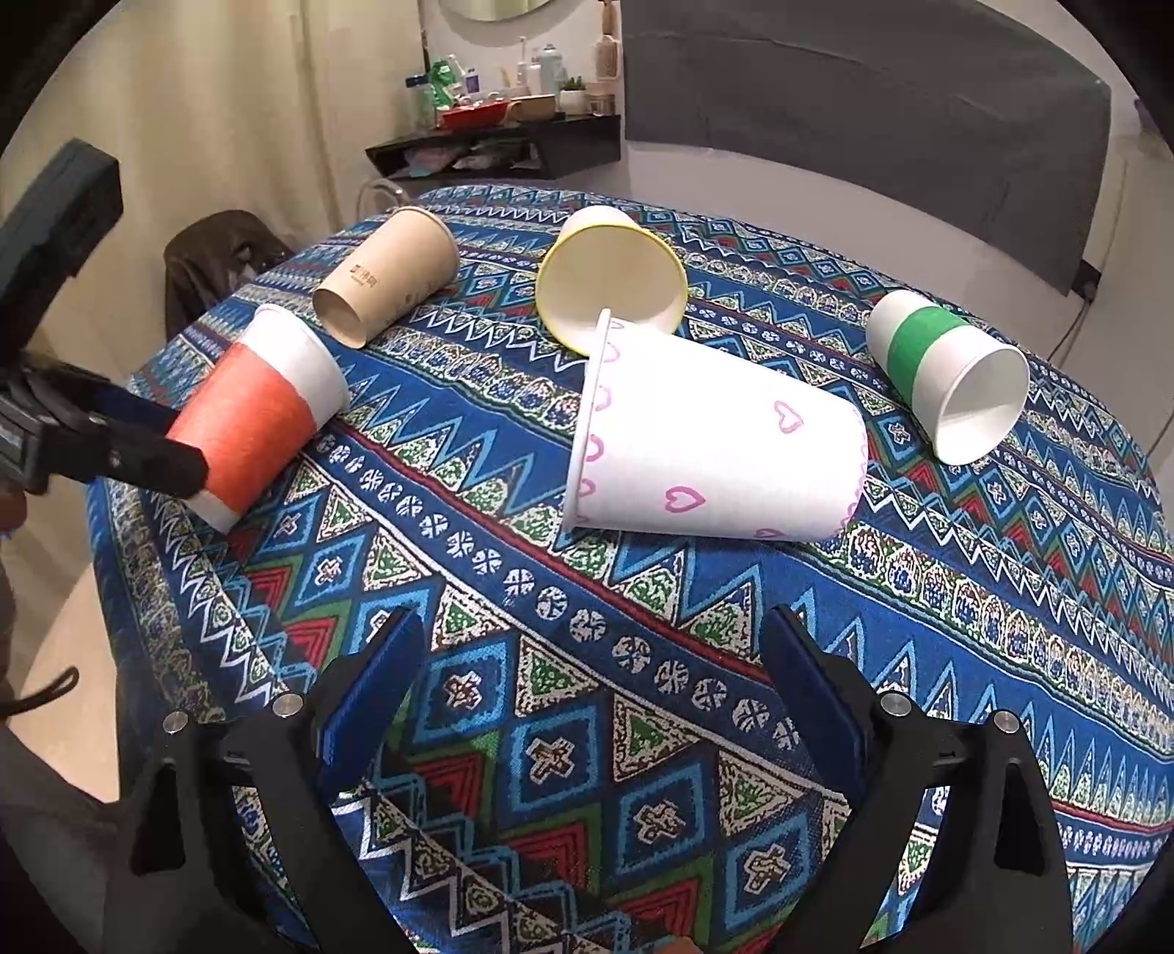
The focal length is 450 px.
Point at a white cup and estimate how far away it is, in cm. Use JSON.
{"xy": [690, 439], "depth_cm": 11.7}
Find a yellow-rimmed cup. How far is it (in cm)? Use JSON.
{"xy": [601, 263], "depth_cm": 19.6}
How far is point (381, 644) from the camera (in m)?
0.091
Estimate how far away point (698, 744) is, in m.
0.116
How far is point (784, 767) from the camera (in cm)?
10.8
